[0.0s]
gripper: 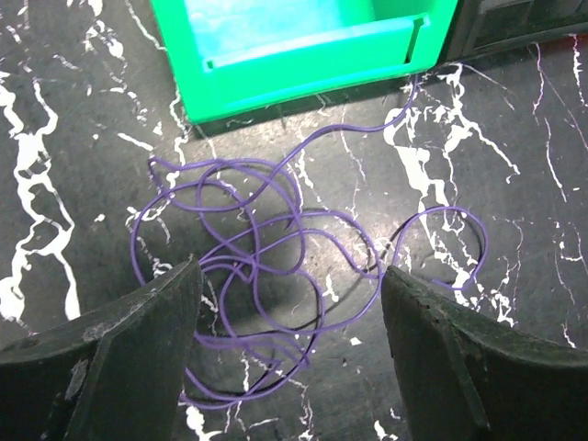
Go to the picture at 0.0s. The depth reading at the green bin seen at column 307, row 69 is 16.9 centimeters.
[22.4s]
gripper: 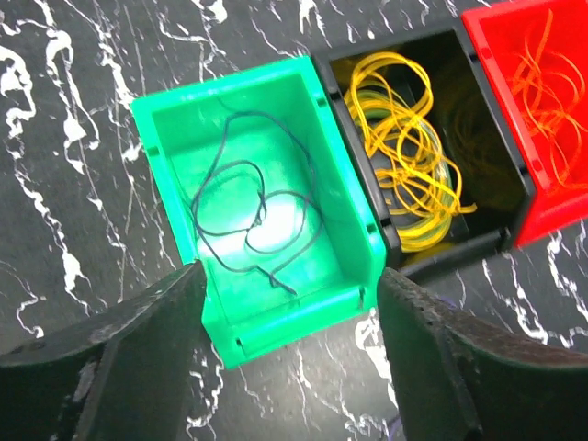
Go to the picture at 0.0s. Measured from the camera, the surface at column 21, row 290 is 19.1 centimeters away.
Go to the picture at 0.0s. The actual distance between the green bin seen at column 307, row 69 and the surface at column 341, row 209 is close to 7.9 centimeters.
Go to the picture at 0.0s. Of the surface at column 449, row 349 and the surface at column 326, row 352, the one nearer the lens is the surface at column 449, row 349.
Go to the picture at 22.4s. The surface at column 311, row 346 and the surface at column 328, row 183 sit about 13.0 centimeters from each other.
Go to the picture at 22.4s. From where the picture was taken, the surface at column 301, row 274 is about 31.8 centimeters away.
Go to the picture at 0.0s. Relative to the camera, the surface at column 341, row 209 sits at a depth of 21.9 centimeters.
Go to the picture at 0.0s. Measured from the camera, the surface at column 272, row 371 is 21.7 centimeters away.
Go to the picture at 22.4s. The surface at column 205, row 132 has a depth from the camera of 30.0 centimeters.
